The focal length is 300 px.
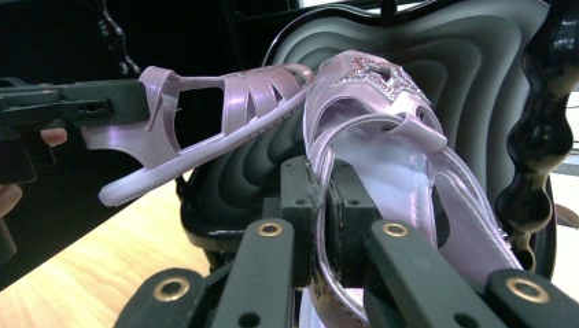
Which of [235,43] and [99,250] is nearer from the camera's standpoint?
[99,250]

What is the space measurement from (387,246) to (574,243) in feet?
1.11

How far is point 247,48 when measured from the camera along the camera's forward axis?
1.38 m

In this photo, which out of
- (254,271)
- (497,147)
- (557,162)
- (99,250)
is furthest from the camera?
(99,250)

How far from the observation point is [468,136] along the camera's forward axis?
20.5cm

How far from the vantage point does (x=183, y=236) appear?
16.18 inches

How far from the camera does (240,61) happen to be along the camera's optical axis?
4.499ft

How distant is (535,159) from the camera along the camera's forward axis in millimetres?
94

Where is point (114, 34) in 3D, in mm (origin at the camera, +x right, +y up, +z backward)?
(-124, 92, -209)

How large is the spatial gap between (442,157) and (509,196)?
2.9 centimetres

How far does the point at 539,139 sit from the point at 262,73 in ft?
0.54

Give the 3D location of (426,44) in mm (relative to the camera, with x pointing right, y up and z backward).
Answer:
(123, 107, -267)

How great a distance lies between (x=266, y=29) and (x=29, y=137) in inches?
47.92

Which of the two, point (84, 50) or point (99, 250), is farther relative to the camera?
point (84, 50)

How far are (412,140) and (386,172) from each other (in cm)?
2.0

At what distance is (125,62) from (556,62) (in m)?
0.24

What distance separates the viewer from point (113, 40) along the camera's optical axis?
8.33 inches

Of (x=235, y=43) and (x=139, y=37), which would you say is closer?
(x=139, y=37)

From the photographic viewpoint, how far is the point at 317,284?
0.08 meters

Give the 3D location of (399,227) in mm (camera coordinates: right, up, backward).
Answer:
(28, -16, -75)

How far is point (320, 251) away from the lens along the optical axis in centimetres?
8.2

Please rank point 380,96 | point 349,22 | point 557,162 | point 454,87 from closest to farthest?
point 557,162
point 380,96
point 454,87
point 349,22

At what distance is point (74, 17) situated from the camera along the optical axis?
0.81 meters
